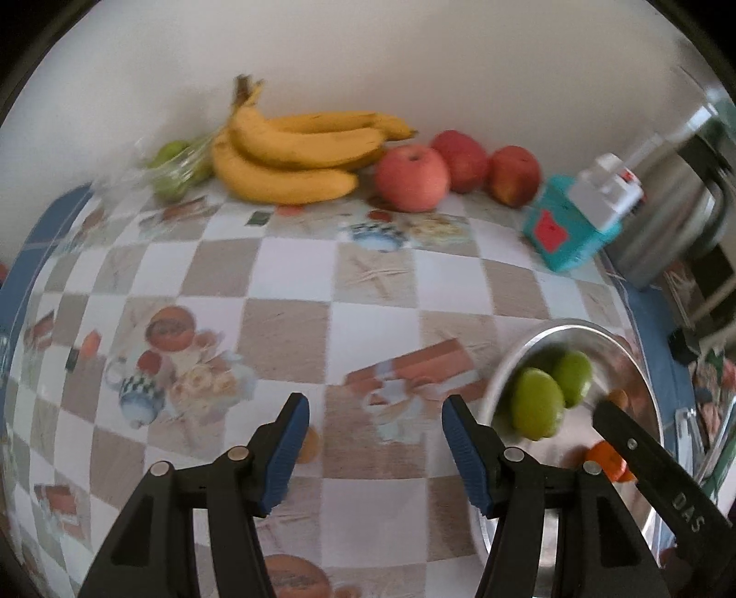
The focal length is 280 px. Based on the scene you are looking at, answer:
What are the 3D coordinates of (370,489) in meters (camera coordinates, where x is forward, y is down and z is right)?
(0.154, 0.102, -0.002)

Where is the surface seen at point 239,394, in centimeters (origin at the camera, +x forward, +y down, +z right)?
(17.1, 4.7, -8.9)

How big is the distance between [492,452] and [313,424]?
12.1cm

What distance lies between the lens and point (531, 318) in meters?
0.226

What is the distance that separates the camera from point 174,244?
0.219m

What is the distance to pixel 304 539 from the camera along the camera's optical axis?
13.3 cm

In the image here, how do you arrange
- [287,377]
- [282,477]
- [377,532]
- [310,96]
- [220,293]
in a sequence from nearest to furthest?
1. [282,477]
2. [377,532]
3. [287,377]
4. [220,293]
5. [310,96]

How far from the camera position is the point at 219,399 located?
167 millimetres

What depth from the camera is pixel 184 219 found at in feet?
0.776

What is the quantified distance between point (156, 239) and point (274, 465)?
0.275 m

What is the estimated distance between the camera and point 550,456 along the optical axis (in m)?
0.171

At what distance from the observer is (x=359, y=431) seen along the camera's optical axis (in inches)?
6.68

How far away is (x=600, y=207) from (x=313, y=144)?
0.856 ft

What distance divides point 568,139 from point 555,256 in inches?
9.19

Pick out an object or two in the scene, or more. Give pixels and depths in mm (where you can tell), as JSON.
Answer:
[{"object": "clear bag", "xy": [173, 170]}, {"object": "small orange-brown fruit", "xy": [308, 445]}, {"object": "checkered worktop", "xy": [295, 331], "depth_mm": 194}]

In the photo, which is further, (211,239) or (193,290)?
(211,239)

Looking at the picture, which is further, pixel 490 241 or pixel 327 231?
pixel 490 241

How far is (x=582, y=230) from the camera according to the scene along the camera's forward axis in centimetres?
20.5
